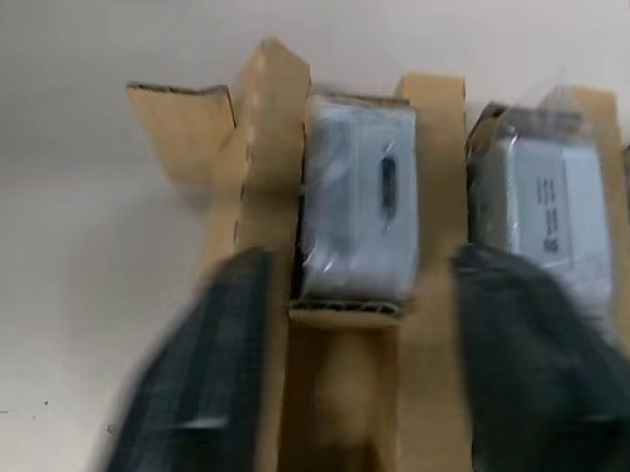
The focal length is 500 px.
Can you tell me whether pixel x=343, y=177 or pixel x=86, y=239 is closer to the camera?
pixel x=343, y=177
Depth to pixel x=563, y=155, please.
about 12.0 centimeters
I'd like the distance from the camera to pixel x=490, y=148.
about 12.5 centimeters
